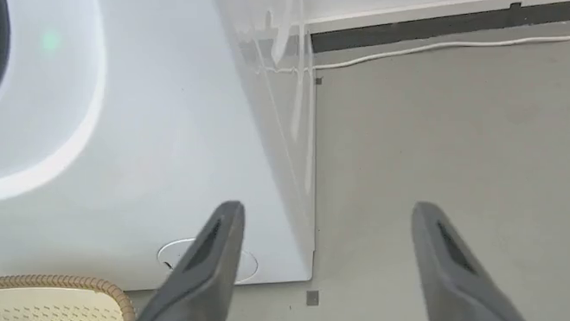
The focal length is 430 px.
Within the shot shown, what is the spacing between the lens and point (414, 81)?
78.1 cm

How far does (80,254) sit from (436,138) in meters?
0.533

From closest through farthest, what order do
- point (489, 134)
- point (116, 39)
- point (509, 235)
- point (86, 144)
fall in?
point (116, 39), point (86, 144), point (509, 235), point (489, 134)

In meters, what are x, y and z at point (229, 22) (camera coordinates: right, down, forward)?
(-0.035, -0.087, 0.275)

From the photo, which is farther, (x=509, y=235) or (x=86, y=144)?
(x=509, y=235)

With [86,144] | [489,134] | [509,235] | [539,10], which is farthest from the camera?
[539,10]

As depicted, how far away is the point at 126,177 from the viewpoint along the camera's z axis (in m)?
0.383

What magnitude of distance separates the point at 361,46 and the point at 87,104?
65.4cm

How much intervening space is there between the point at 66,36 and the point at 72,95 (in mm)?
53

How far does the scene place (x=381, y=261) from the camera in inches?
21.70

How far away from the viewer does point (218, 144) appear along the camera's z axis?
34.6 centimetres

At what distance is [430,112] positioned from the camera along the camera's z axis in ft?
2.361

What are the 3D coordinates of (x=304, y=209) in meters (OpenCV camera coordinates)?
(0.023, 0.059, 0.504)

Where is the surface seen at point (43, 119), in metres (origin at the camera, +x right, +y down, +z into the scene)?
(-0.200, -0.033, 0.365)

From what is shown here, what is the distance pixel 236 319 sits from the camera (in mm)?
539

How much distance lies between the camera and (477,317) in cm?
7.2

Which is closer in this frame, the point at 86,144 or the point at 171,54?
the point at 171,54

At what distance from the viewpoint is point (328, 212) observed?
62.3 cm

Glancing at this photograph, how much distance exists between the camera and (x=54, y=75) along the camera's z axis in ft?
1.088

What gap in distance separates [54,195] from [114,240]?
8.4cm

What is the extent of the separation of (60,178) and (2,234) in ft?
0.472

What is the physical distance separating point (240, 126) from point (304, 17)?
49.1cm

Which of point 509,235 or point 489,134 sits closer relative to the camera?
point 509,235
